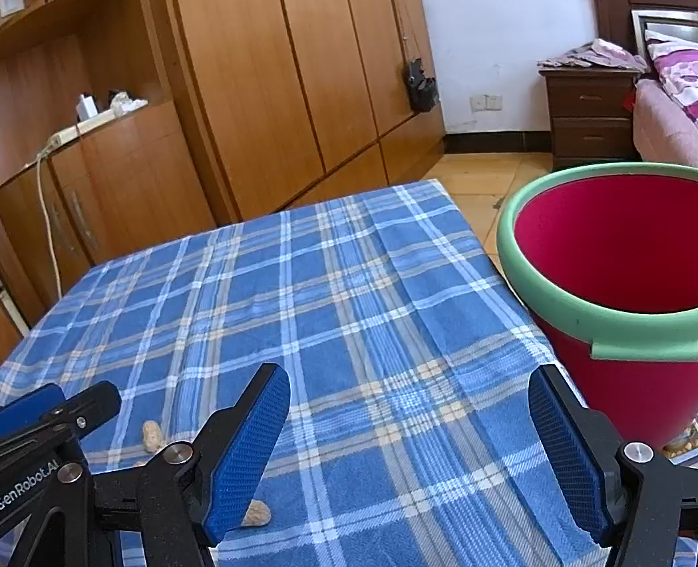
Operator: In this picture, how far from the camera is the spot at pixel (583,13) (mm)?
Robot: 1458 millimetres or so.
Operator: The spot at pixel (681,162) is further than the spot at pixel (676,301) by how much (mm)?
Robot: 356 millimetres more distance.
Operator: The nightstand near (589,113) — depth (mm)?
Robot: The camera is 1475 millimetres from the nightstand near (589,113).
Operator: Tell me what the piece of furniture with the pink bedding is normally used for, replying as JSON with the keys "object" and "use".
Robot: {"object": "bed", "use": "sleeping and resting"}
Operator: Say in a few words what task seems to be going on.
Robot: Picking up peanuts from a table
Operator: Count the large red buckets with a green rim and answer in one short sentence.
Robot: There is one large red bucket with a green rim.
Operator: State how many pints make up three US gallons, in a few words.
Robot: 24 US pints
